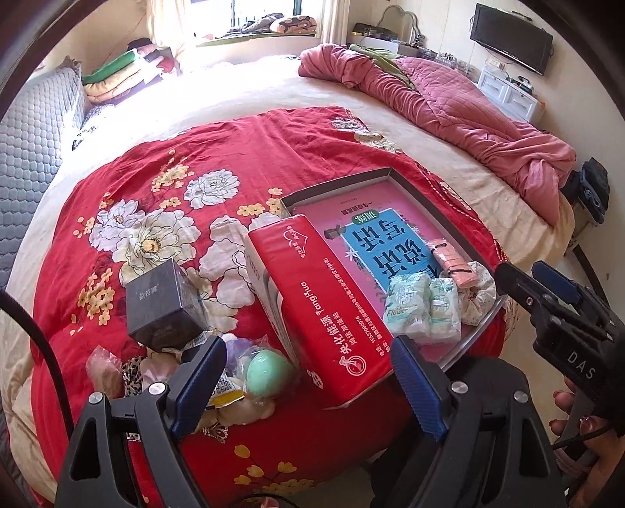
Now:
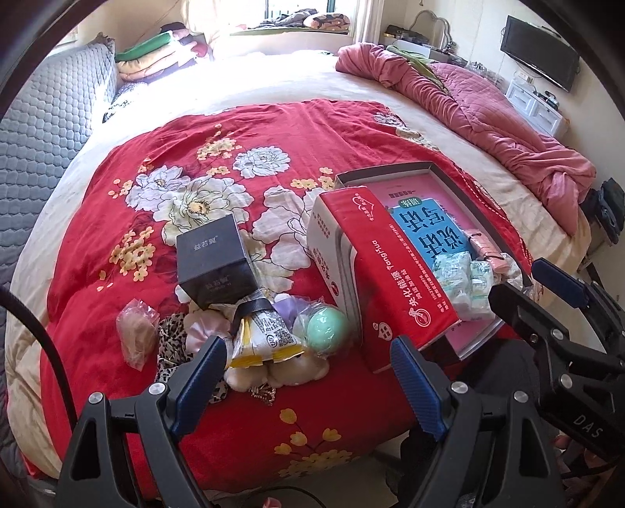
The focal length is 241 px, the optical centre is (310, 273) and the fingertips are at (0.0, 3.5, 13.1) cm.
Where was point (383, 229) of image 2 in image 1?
[314, 267]
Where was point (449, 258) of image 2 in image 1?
[404, 281]
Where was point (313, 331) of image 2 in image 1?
[250, 377]
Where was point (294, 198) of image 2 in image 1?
[239, 228]
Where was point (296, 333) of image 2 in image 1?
[237, 377]
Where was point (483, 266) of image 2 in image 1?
[445, 284]
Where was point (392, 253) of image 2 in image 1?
[323, 295]
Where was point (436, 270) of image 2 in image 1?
[390, 295]
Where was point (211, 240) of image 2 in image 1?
[153, 289]
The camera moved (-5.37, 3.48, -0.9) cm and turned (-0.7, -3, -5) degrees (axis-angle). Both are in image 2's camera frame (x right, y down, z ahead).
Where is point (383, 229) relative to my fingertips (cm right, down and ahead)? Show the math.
Match in image 1: (314, 267)
Lens distortion: small
With the camera's turn undone = (314, 267) rotated by (0.7, 3, 5) degrees = (327, 265)
Parallax in x = 327 - 383 = -56 px
Pixels from centre = 327 - 310 = 17 px
Depth = (focal length × move right - pixels from centre × move ahead) / parallax = (241 × (-5.37) - 17 × (-0.9)) / (-56) = (-1294.17 - (-15.3)) / (-56) = -1278.87 / (-56) = 22.8 cm
Right of the camera ≈ 7.2 cm
Down from the camera ≈ -4.3 cm
From the fingertips = (right, down, depth) - fingertips = (7.2, -4.3, 22.8) - (0.0, 3.5, 13.1) = (7.2, -7.8, 9.7) cm
Between the fingers? no
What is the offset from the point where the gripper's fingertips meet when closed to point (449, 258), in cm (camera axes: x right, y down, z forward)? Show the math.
Match in image 1: (404, 281)
Lens distortion: too large to triangulate
Estimated depth ≈ 26.7 cm
Right of the camera ≈ 17.6 cm
Down from the camera ≈ -1.8 cm
From the fingertips = (right, down, depth) - fingertips = (17.6, -1.8, 26.7) - (0.0, 3.5, 13.1) = (17.6, -5.3, 13.6) cm
Between the fingers? no
